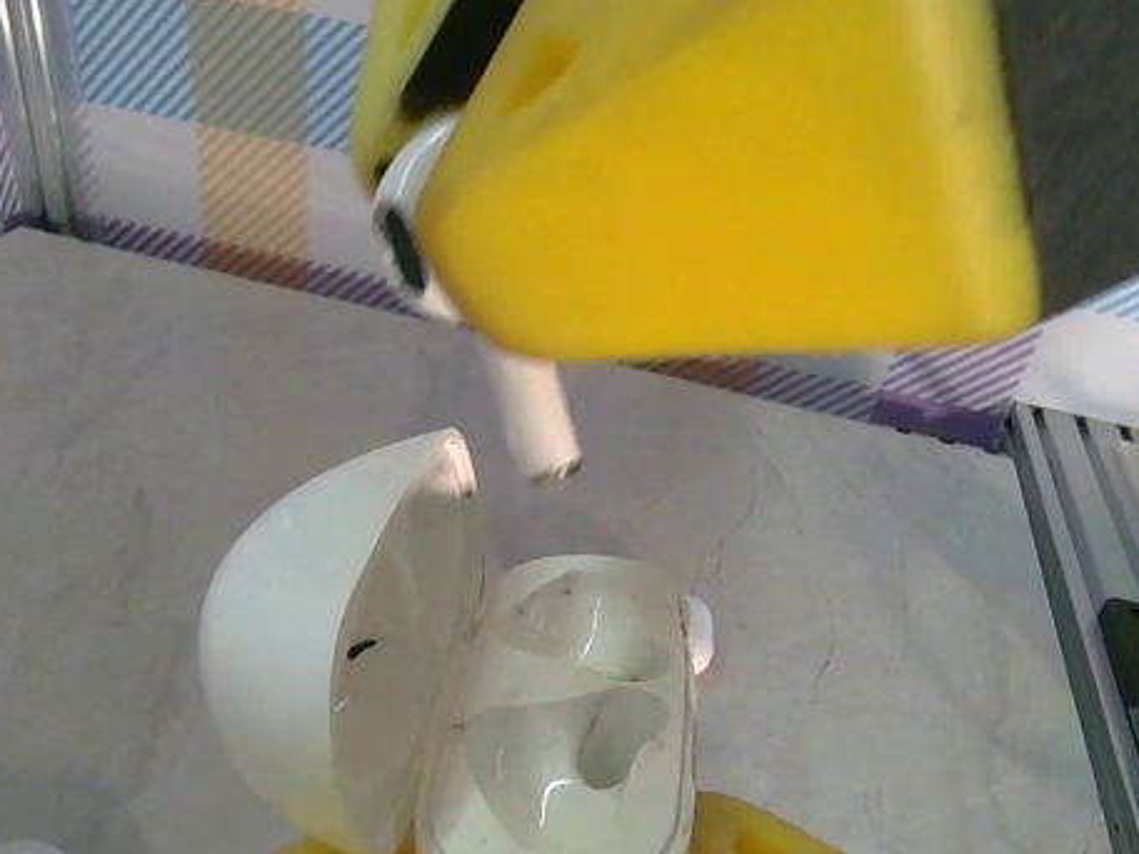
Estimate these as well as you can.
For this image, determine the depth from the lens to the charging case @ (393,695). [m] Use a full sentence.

Along the camera's viewing axis, the charging case @ (393,695) is 0.071 m out.

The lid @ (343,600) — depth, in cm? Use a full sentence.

From the lens, the lid @ (343,600) is about 6.5 cm away.

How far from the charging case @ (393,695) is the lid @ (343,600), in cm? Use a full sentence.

The actual distance between the lid @ (343,600) and the charging case @ (393,695) is close to 1.0 cm.

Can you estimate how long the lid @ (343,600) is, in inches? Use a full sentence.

The longest visible dimension of the lid @ (343,600) is 1.2 in.

